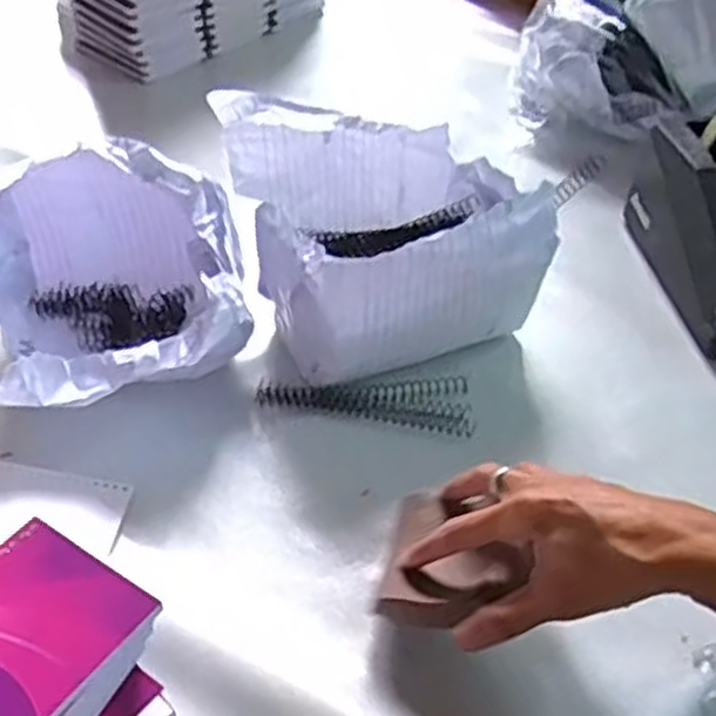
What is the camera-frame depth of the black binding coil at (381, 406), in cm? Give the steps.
Edge pixels: (258, 403), (468, 403)
True size across the line of sight ≈ 14.6 cm
Size in the image = 468 − 258 = 210 px
Focal length ≈ 880 px
Depth = focal length × true size ÷ size in the image = 880 × 14.6 ÷ 210 = 61.2 cm
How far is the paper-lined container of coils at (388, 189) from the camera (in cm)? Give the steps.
Edge pixels: (236, 192), (554, 194)
True size across the line of sight ≈ 23.1 cm
Size in the image = √((554 − 236)² + (194 − 192)²) = 318 px
Depth = focal length × true size ÷ size in the image = 880 × 23.1 ÷ 318 = 63.9 cm
